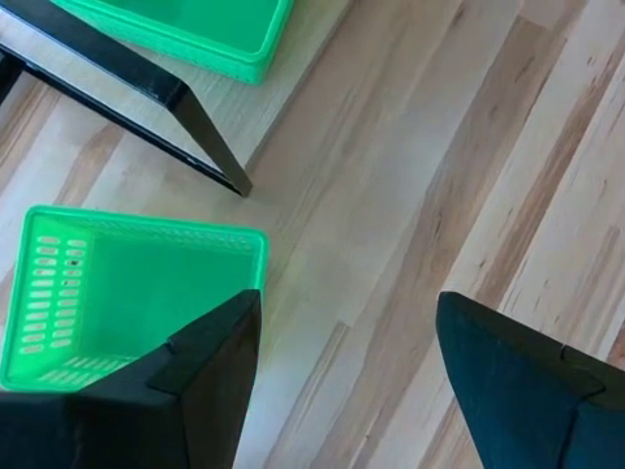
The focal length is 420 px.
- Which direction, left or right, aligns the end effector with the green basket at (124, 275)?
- left
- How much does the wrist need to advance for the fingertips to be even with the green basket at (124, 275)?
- 19 cm
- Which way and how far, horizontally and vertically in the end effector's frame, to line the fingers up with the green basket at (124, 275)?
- left by 16 cm, then down by 8 cm
